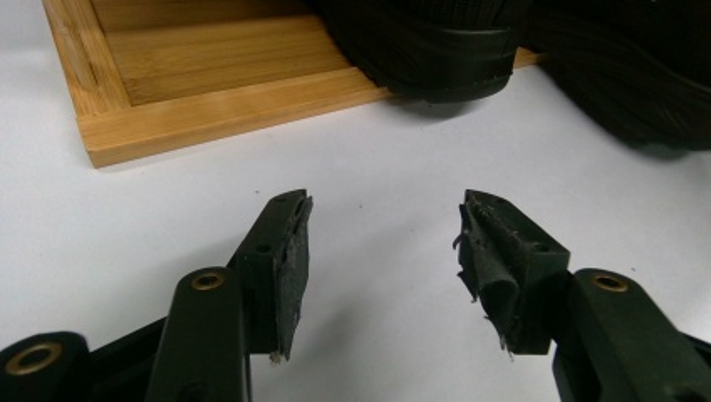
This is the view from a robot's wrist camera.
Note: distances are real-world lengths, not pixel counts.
I'd like to know the distance between pixel column 651, row 203 and pixel column 106, row 191. A rough figure will do.
Estimated: 11 inches.
What depth would a depth sensor at the camera report for pixel column 651, row 203? A rough figure will do.
I'd say 8 inches.
From this vantage point, how far off is pixel column 106, row 191? A rough figure will do.
Estimated at 6 inches.
What depth does the camera see pixel column 93, row 324 at? A rough figure will do.
Maybe 4 inches.
Need to know if pixel column 428, row 108 is further from the camera than pixel column 290, row 113. Write 1 for yes and 0 for no.
1
What distance is pixel column 339, row 382 from the camera at? A rough figure will do.
It's about 5 inches away.
